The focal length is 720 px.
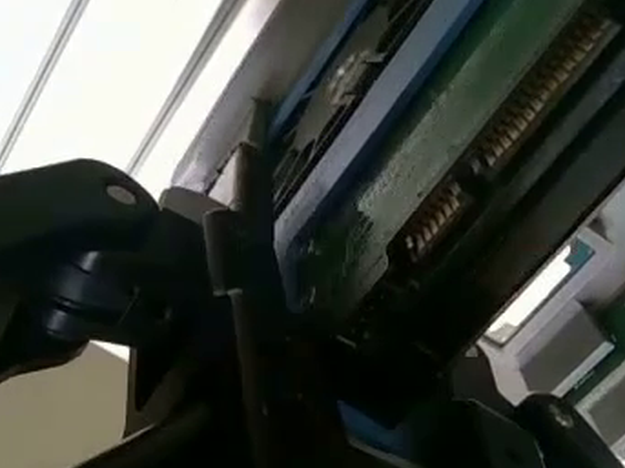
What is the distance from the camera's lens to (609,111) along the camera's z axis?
8.9 cm

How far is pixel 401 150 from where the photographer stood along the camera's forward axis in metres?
0.11

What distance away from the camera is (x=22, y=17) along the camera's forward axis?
0.741ft

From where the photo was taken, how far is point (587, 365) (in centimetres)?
25.6

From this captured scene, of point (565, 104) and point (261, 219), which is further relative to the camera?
point (261, 219)

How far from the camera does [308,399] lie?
82 millimetres

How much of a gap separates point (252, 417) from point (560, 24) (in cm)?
6.0

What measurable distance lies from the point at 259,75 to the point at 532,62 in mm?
151

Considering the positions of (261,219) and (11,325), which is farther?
(261,219)

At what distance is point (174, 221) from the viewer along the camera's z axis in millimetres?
111

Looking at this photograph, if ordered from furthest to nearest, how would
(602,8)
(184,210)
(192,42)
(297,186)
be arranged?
1. (192,42)
2. (297,186)
3. (184,210)
4. (602,8)

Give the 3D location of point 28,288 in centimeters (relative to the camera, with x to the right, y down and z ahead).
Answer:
(-3.7, 0.7, 9.2)

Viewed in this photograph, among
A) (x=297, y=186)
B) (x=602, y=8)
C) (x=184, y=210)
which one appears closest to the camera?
(x=602, y=8)

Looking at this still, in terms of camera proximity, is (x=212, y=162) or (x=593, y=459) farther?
(x=212, y=162)

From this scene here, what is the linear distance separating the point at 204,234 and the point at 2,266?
34 mm

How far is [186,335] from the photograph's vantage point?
0.331ft

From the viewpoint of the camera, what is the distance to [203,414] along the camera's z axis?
81 mm

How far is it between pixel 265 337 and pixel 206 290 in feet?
0.06

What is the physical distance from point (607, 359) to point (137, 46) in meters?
0.19

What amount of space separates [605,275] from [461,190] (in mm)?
184

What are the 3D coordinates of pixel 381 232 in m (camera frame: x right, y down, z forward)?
(0.010, 0.000, 0.104)

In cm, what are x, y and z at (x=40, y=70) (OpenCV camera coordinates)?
(-8.9, -5.4, 23.3)

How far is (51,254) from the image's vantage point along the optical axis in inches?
3.60
